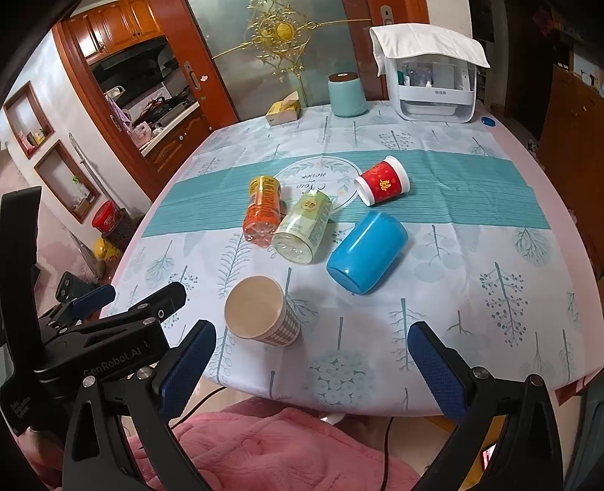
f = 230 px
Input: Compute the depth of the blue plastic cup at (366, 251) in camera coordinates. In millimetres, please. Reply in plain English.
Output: 281 millimetres.
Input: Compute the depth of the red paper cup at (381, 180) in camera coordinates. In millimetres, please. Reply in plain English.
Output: 354 millimetres.
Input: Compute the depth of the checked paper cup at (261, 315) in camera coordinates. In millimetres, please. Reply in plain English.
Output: 231 millimetres.
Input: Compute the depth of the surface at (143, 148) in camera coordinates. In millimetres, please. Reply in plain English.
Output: 1240 millimetres.
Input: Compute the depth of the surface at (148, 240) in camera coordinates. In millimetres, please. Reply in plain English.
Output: 534 millimetres.
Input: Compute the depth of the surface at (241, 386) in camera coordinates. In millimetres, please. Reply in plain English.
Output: 275 millimetres.
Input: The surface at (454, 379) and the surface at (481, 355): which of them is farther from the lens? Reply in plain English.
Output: The surface at (481, 355), it's more distant.
